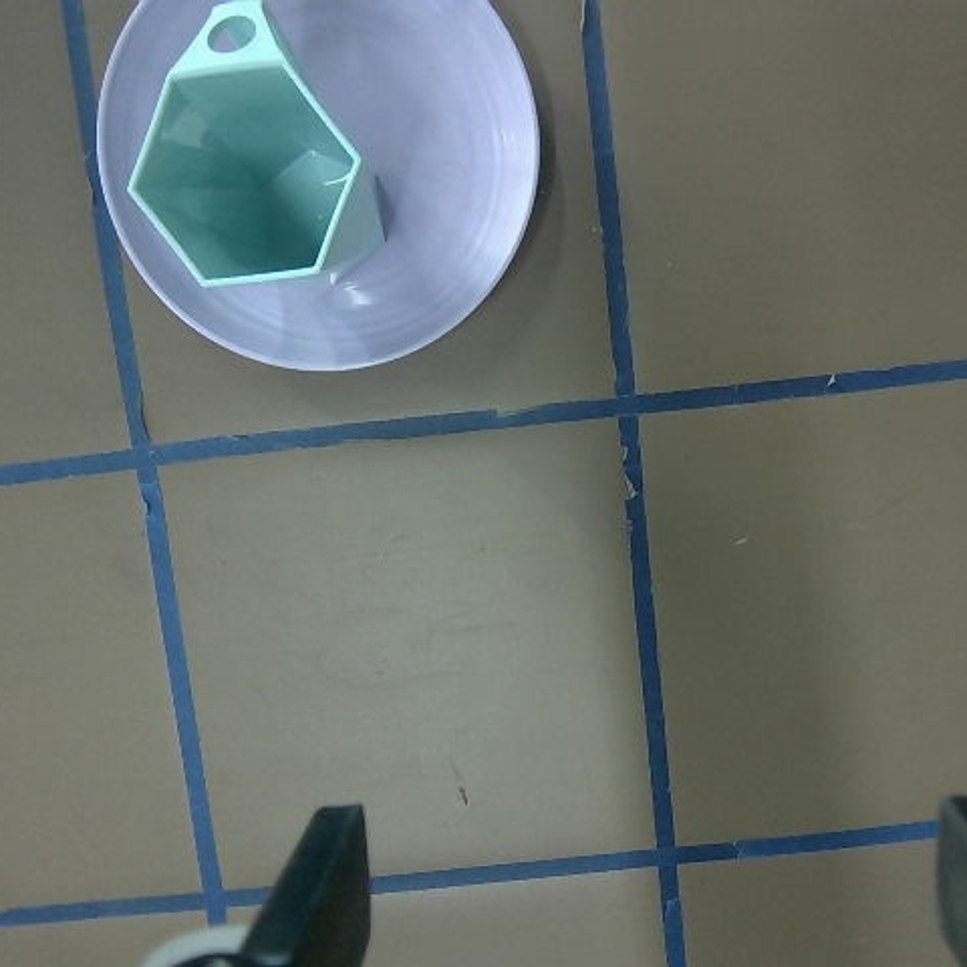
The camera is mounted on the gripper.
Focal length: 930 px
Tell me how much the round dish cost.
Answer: Can't tell from the photo.
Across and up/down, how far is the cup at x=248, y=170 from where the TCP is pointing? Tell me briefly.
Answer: Translate 16.2 centimetres to the left and 17.4 centimetres up.
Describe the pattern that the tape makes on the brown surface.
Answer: The blue tape forms a grid of large squares.
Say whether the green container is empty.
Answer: Yes, the green container looks empty.
